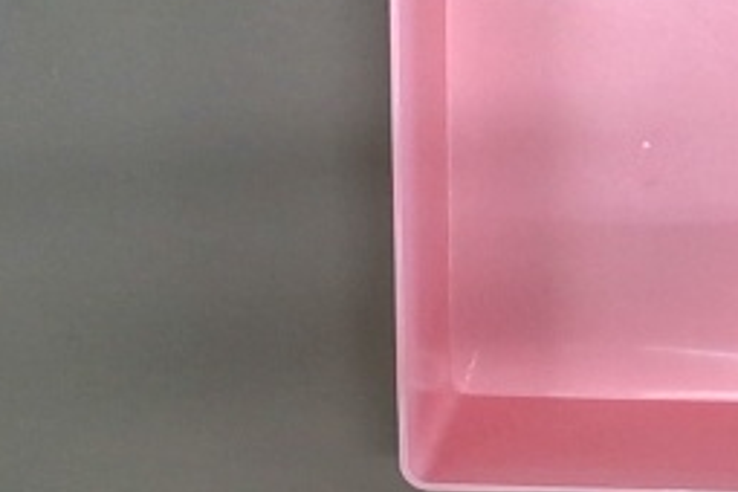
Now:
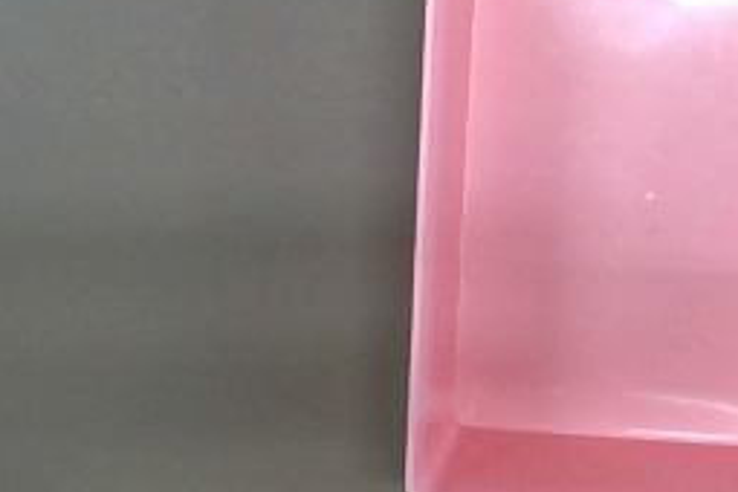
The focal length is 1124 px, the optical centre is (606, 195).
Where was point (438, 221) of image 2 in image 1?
[419, 185]
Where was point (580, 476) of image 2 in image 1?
[584, 444]
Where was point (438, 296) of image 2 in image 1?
[424, 264]
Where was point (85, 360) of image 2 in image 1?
[62, 344]
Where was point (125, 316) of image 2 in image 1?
[100, 297]
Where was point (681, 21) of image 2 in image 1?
out of view
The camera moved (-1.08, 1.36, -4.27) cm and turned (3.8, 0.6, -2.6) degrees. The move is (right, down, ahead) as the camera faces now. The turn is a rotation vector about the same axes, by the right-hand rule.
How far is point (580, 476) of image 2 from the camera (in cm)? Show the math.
Match in image 1: (584, 444)
Lens distortion: small
With the camera's turn undone = (584, 444) rotated by (-3.8, -0.6, 2.6) degrees = (559, 522)
Shift in y = 522 - 476 = 46 px
Pixels from centre = 522 - 195 = 327 px
Depth = (focal length × move down - pixels from centre × move ahead) / shift = (1124 × 1.36 - 327 × (-4.27)) / 46 = (1528.64 - (-1396.29)) / 46 = 2924.93 / 46 = 63.6 cm
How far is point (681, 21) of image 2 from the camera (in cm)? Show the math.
Match in image 1: out of view, so can't triangulate
Estimated depth ≈ 65.4 cm
